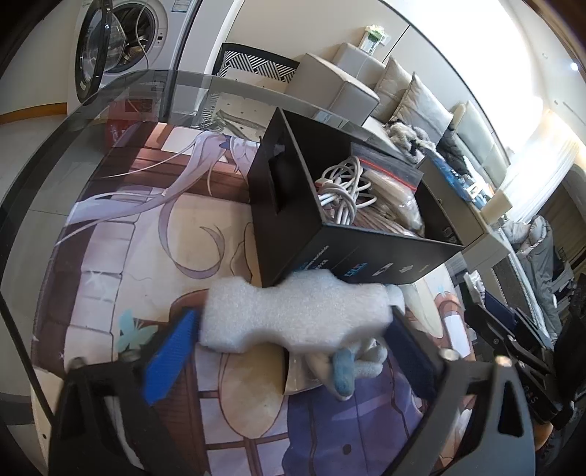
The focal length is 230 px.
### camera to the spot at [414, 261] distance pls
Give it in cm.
16.1 centimetres

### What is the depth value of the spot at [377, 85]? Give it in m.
1.125 metres

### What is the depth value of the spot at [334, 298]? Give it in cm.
10.7 centimetres

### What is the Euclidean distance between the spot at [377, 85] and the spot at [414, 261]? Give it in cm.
149.3 centimetres

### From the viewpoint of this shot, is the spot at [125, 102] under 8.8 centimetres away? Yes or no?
no

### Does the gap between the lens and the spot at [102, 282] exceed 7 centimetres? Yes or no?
yes

